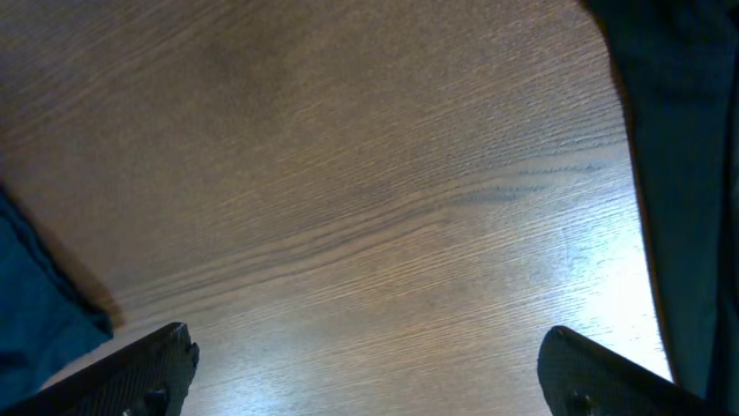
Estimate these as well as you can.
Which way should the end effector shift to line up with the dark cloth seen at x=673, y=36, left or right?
right
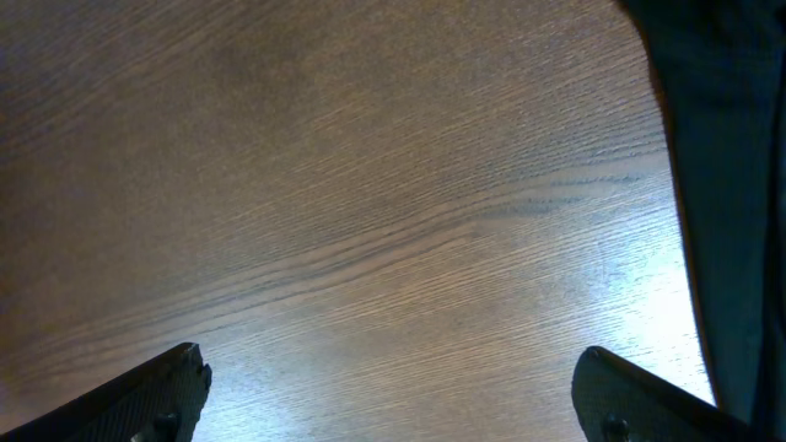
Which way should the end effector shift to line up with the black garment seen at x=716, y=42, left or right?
right
